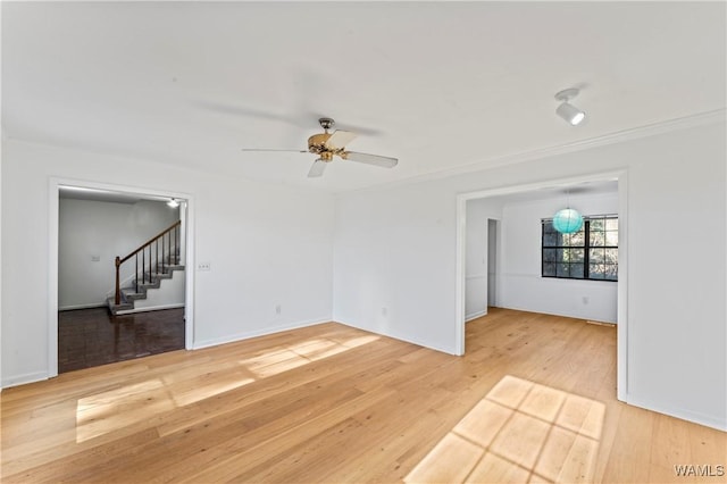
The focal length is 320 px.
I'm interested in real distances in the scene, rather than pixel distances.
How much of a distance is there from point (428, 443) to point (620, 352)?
2.01m

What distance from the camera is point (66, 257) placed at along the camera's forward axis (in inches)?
269

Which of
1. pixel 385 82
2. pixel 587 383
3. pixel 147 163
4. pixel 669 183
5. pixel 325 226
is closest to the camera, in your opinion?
pixel 385 82

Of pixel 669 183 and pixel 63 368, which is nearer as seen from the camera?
pixel 669 183

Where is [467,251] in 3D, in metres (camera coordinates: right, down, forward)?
(1.98, 0.18, 6.00)

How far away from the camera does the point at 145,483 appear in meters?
1.84

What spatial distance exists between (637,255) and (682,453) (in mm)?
1486

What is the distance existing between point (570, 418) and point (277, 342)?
139 inches

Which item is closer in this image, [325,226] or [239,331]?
[239,331]

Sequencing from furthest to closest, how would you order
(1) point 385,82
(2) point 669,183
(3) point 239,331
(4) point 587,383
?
(3) point 239,331
(4) point 587,383
(2) point 669,183
(1) point 385,82

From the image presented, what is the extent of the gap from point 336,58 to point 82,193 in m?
7.22

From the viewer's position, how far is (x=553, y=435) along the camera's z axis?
91.7 inches

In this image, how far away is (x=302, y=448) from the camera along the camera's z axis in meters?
2.19

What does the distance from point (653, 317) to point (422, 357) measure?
231 centimetres

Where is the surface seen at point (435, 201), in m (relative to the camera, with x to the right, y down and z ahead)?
(0.99, -0.55, 4.32)

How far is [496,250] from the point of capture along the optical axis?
281 inches

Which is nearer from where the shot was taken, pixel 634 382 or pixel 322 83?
pixel 322 83

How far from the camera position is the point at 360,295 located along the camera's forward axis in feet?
17.7

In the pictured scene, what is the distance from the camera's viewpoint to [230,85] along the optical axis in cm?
203

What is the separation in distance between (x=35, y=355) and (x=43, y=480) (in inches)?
78.3

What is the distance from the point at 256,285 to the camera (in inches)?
192

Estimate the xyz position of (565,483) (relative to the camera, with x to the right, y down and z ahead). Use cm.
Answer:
(118, 142, 185)

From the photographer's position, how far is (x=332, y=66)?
181 centimetres
